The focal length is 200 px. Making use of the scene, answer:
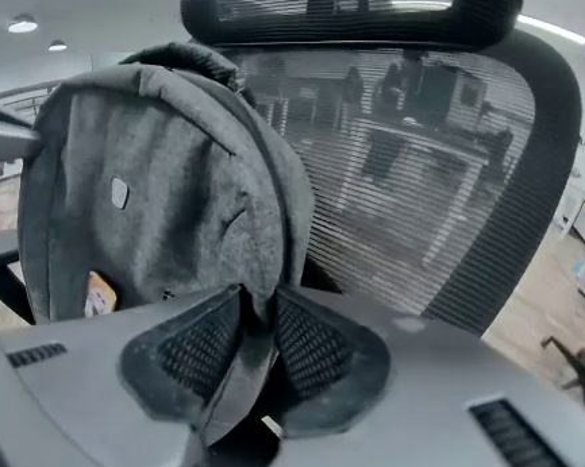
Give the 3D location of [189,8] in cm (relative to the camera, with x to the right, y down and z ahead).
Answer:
(-12.0, -27.8, 13.6)

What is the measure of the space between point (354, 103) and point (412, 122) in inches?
2.14

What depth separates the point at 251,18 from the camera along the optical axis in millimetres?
146

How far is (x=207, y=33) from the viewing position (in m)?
0.166

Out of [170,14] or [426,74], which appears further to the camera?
[170,14]

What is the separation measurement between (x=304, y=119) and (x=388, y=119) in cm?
8.1

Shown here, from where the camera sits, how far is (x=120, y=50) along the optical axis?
334.4 centimetres

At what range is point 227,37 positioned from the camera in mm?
170

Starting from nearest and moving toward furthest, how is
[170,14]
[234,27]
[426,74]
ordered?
[426,74] → [234,27] → [170,14]

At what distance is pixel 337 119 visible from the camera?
17.3 centimetres

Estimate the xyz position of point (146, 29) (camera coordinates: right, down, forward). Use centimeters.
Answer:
(-434.0, -613.2, 320.8)

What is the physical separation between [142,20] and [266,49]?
780.9 cm

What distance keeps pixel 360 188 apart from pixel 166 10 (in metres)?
7.971

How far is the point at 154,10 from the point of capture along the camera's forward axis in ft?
9.174

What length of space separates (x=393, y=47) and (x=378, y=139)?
0.292 feet

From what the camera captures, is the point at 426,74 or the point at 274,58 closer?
the point at 426,74

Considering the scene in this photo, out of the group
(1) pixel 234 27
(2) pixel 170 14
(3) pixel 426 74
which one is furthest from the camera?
(2) pixel 170 14

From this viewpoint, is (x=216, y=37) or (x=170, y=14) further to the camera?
(x=170, y=14)

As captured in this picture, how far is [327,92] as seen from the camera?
169 mm

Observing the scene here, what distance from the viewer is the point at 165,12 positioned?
10.054 feet

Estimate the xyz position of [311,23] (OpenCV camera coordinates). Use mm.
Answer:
(28, -202, 137)

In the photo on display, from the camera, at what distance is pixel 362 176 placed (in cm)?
17.6

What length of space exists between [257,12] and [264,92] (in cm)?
9.6
